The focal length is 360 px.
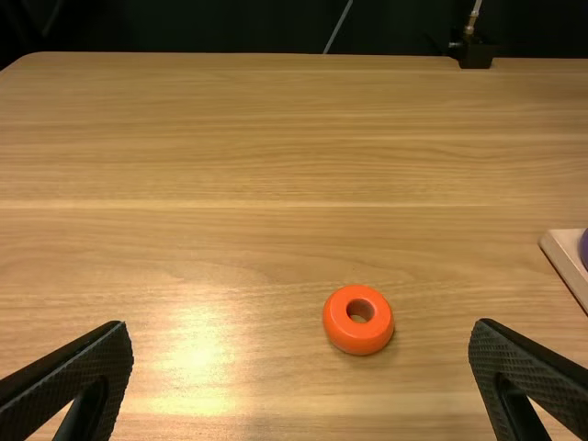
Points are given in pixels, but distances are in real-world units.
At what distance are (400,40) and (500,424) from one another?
61.5 cm

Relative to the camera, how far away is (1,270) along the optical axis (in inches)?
10.02

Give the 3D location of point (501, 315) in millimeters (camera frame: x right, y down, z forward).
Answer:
(135, 64, 235)

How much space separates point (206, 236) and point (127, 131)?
7.55 inches

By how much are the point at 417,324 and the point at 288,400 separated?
9.4cm

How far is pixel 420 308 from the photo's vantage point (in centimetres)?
23.9

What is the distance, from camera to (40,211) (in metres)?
0.299

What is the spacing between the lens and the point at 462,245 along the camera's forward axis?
0.917ft

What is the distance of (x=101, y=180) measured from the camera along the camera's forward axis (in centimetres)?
32.9

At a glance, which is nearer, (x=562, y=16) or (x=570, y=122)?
(x=570, y=122)

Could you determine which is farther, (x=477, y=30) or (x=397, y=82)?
(x=477, y=30)

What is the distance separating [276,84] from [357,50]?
0.189m

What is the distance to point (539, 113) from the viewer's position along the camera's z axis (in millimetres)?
439

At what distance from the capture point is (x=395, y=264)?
0.265 m

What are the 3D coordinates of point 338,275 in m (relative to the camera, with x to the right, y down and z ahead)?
(0.030, 0.040, 0.257)

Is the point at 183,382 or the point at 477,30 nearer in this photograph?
the point at 183,382

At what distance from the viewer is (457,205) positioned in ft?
1.029
